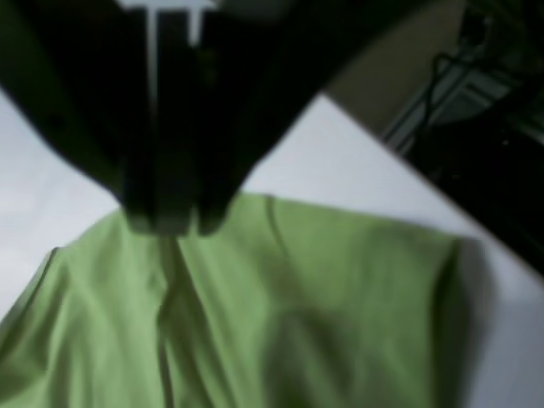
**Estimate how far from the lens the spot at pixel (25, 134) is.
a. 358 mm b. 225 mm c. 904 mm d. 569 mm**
a

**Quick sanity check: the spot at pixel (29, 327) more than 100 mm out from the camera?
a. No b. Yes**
b

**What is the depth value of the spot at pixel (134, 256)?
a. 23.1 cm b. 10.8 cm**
a

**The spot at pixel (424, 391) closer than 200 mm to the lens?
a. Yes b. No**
a

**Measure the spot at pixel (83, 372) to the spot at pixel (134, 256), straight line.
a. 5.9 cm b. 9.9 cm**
a

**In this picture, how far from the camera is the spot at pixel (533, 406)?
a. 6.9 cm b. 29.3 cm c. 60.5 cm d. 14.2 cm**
d

